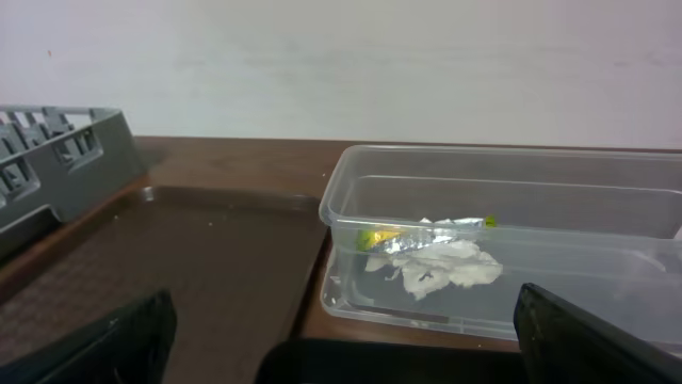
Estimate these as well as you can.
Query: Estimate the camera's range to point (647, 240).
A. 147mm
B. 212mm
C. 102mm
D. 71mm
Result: B
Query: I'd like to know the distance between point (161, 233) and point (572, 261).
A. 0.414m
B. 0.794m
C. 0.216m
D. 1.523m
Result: A
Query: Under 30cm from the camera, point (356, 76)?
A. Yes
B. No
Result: B
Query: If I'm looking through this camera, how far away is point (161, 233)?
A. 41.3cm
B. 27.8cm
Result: A
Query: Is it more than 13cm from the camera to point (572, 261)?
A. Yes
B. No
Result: A
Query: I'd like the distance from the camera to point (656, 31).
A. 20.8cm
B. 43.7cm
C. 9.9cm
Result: B
